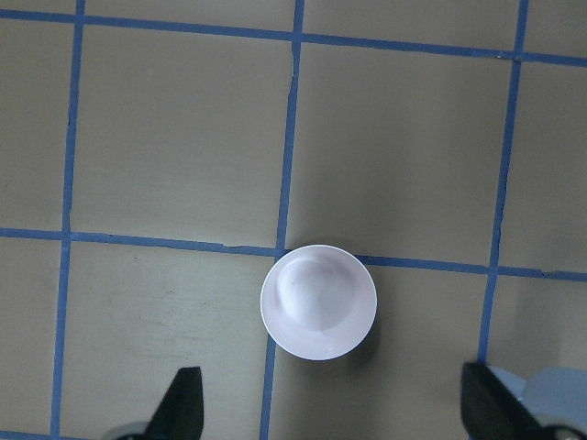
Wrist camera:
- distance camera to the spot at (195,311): 48 cm.
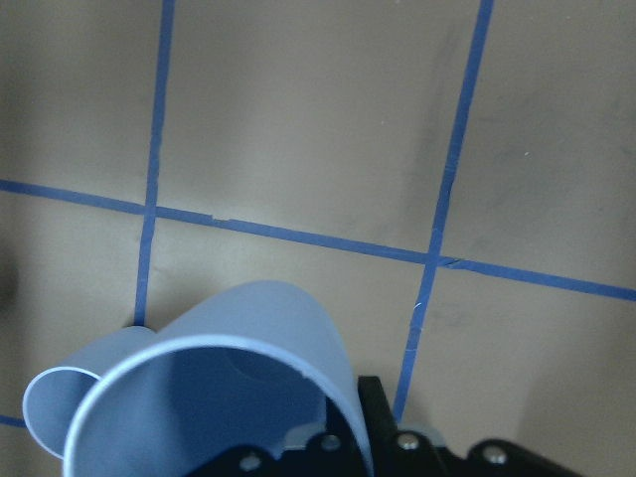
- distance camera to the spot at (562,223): 38 cm.
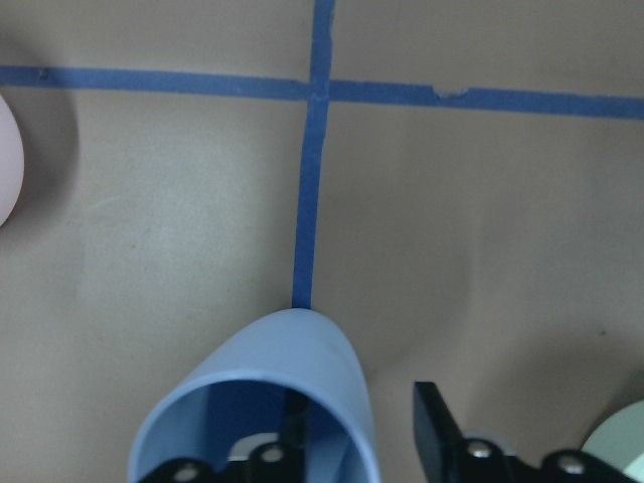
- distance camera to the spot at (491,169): 22 cm.
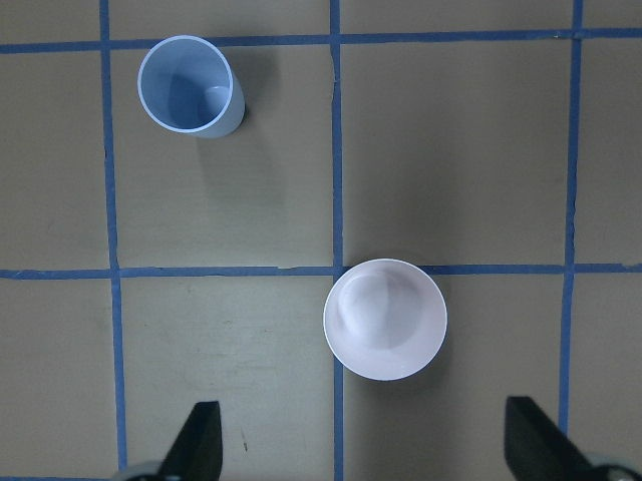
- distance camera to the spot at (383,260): 45 cm.
